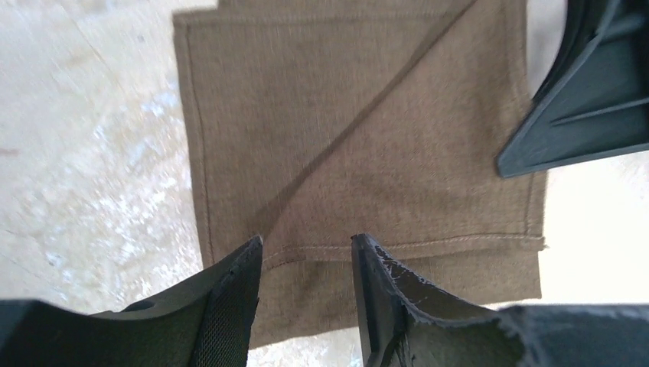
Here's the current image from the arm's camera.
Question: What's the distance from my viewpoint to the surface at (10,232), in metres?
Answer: 0.195

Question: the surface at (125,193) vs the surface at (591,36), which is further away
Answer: surface at (125,193)

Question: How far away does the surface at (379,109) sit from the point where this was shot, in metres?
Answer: 0.232

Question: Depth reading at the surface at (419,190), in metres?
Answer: 0.228

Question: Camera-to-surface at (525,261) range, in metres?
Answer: 0.248

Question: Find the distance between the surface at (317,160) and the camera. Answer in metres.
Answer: 0.230

